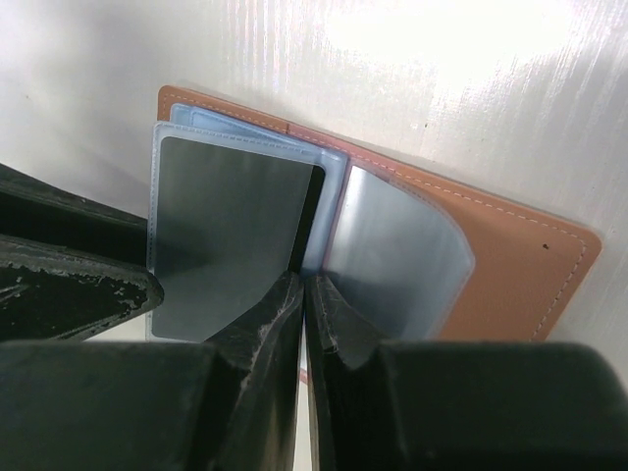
- Looking at this photo, what's the depth of the surface at column 112, row 94? Use millimeters. Format: JSON
- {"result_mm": 176}
- In terms of distance to the camera, which is greater: the surface at column 484, row 159 or the surface at column 187, row 179? Format: JSON
- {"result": "surface at column 187, row 179"}
- Say how much deeper the surface at column 207, row 253 sits than the surface at column 367, row 151. Use millimeters. Format: JSON
- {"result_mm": 29}
- Answer this for the image: the surface at column 414, row 198 closer to the camera than the surface at column 273, row 255? Format: JSON
- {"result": true}
- Say how far the surface at column 187, row 179 is from the surface at column 207, row 253. Use millimeters. Format: JSON
- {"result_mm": 31}
- what's the real distance the surface at column 484, row 159 to the surface at column 273, row 255
Use millimeters. Format: JSON
- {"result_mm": 82}
